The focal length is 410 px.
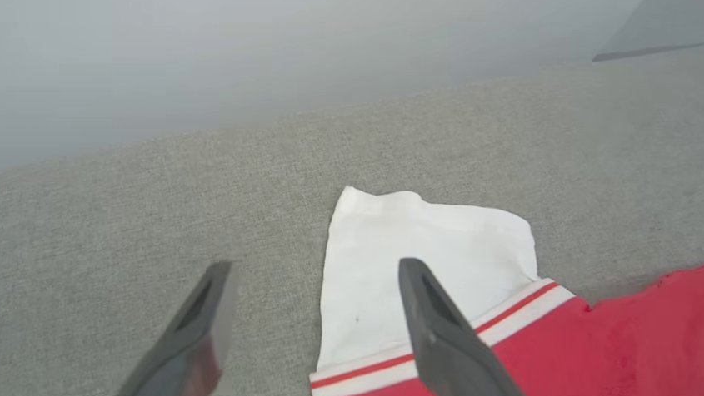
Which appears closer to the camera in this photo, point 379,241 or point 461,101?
point 379,241

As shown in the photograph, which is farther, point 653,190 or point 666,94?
point 666,94

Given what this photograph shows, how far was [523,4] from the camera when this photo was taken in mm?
539

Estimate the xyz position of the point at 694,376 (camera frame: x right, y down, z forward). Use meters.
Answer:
(0.208, 0.108, 0.243)

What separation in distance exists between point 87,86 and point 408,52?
0.380 metres

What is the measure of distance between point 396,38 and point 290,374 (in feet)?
1.397

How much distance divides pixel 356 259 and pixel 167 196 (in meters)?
0.132

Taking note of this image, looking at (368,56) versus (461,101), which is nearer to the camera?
(461,101)

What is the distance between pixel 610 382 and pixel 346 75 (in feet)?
1.431

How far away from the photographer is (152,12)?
0.382 meters

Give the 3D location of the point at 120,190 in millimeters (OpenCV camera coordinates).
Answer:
(-155, -5, 264)

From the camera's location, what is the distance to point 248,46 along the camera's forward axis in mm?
454

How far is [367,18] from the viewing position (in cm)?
47.6

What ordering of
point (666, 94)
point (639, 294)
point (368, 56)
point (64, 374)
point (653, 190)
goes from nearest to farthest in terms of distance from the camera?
point (64, 374), point (639, 294), point (653, 190), point (666, 94), point (368, 56)

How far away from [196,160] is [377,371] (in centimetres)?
18.9

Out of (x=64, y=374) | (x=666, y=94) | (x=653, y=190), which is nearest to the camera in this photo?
(x=64, y=374)

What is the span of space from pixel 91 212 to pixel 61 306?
0.209ft

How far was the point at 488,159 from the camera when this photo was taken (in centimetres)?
32.9

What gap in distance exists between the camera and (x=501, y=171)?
322 mm

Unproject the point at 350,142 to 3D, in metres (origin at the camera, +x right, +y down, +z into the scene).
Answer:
(-0.002, -0.042, 0.316)

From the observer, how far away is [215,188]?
27.6 centimetres

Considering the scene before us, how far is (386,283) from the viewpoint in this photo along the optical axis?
0.252 metres

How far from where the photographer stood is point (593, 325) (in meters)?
0.246
